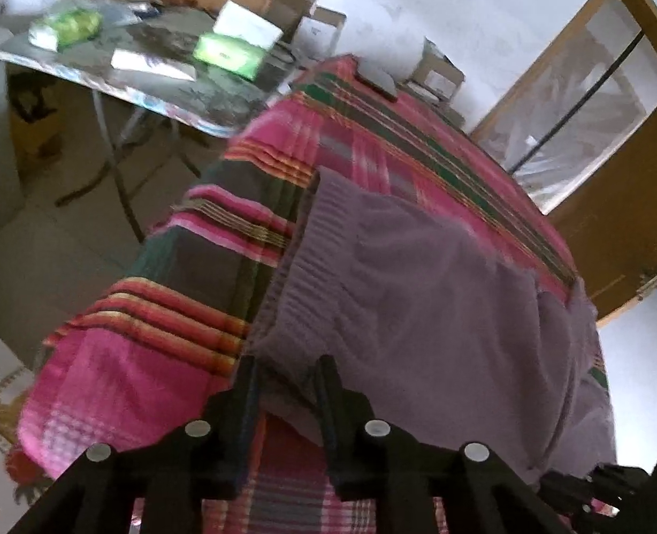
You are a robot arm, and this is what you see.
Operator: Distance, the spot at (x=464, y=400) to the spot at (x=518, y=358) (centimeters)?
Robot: 8.7cm
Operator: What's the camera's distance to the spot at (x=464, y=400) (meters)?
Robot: 0.184m
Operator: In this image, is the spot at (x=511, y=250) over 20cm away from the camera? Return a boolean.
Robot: true
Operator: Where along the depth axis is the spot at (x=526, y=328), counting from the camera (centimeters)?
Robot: 24.3cm
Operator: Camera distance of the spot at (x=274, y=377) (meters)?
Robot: 0.132m
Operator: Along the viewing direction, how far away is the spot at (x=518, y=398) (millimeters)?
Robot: 216mm
